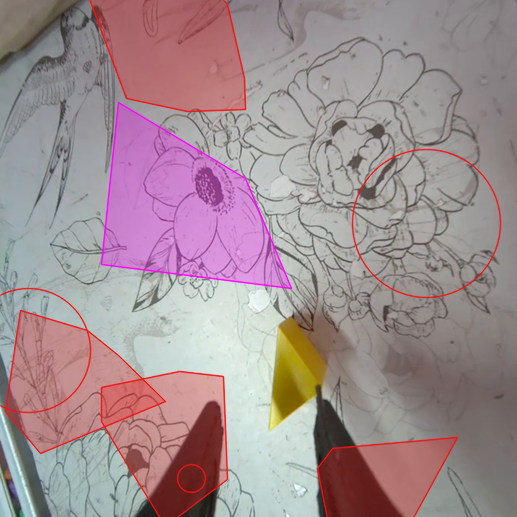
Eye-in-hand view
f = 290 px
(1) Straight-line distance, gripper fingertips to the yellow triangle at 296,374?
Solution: 26 mm
